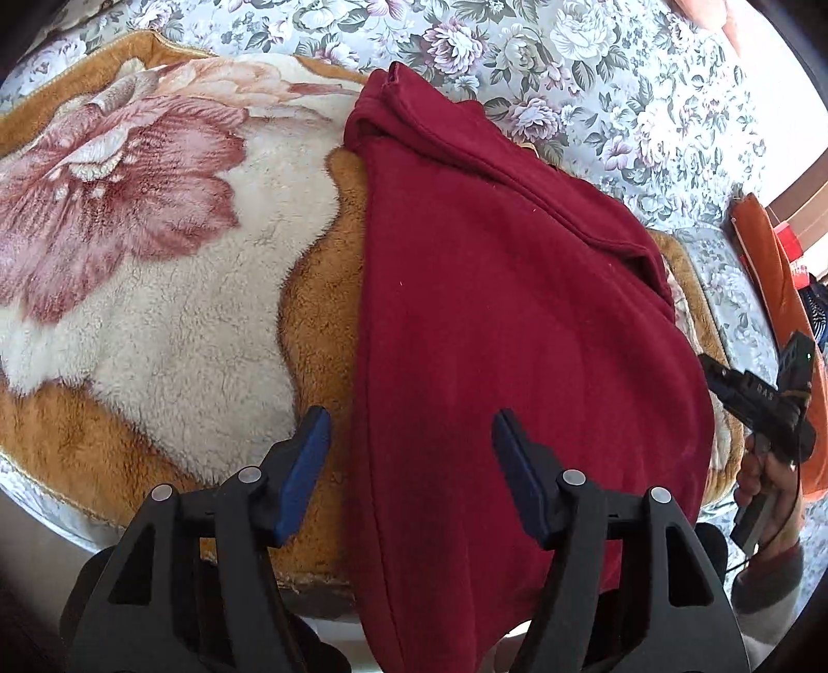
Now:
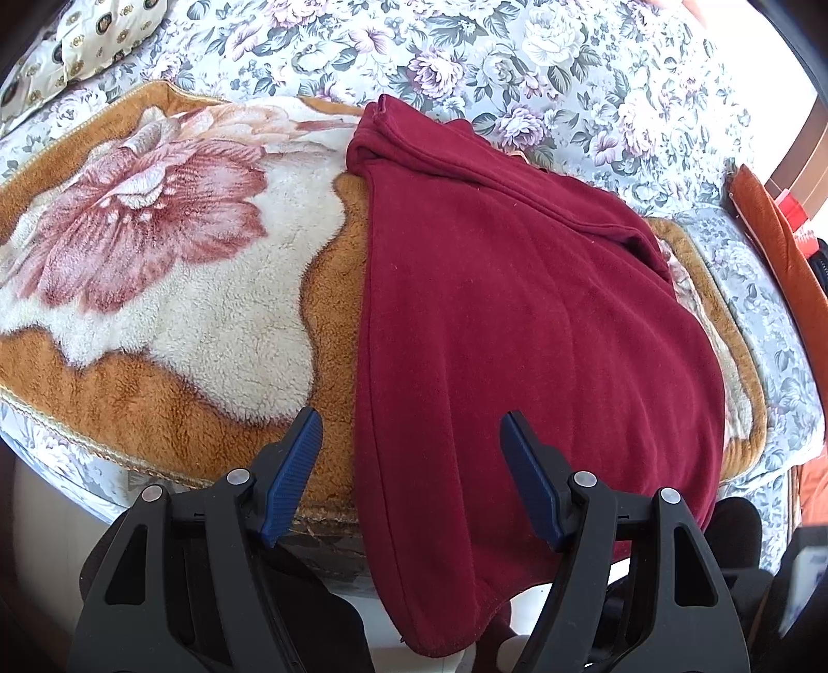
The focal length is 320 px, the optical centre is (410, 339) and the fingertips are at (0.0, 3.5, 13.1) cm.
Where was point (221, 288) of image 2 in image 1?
[178, 298]
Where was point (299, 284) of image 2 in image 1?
[277, 298]
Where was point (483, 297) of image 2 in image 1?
[490, 320]
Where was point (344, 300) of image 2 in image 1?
[334, 322]
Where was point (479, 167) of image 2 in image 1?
[494, 159]
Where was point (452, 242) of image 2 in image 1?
[461, 248]
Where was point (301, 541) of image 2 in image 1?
[284, 592]
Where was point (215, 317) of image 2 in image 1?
[170, 340]
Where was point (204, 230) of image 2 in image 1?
[162, 214]
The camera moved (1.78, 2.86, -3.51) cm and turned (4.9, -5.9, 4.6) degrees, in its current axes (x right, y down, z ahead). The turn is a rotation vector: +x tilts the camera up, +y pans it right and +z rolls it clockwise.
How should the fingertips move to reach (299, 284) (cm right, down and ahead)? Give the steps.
In image 1: (277, 298)
Lens distortion: small
Corrected for the turn = (277, 298) rotated by (-4.9, 5.9, -4.6) degrees = (313, 336)
Shift in y = 336 - 284 = 52 px
Pixels from centre = 336 - 339 = -3 px
Depth = (focal length * move down - pixels from centre * move ahead) / shift = (320 * 2.86 - (-3) * (-3.51)) / 52 = (915.2 - 10.53) / 52 = 904.67 / 52 = 17.4 cm
Right of the camera ~ -6.3 cm
Down from the camera ~ -3.1 cm
Offset = (right, down, depth) - fingertips = (-6.3, -3.1, 17.4) - (0.0, 3.5, 13.1) = (-6.3, -6.6, 4.3) cm
Between the fingers? no
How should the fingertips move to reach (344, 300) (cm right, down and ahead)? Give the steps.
In image 1: (334, 322)
Lens distortion: small
Corrected for the turn = (334, 322) rotated by (-4.9, 5.9, -4.6) degrees = (368, 354)
Shift in y = 354 - 300 = 54 px
Pixels from centre = 354 - 339 = 15 px
Depth = (focal length * move down - pixels from centre * move ahead) / shift = (320 * 2.86 - 15 * (-3.51)) / 54 = (915.2 - (-52.65)) / 54 = 967.85 / 54 = 17.9 cm
Right of the camera = (x - centre x) * depth / focal length = (344 - 410) * 17.9 / 320 = -3.7 cm
Down from the camera = (y - centre y) * depth / focal length = (300 - 339) * 17.9 / 320 = -2.2 cm
Offset = (right, down, depth) - fingertips = (-3.7, -2.2, 17.9) - (0.0, 3.5, 13.1) = (-3.7, -5.7, 4.8) cm
Between the fingers? no
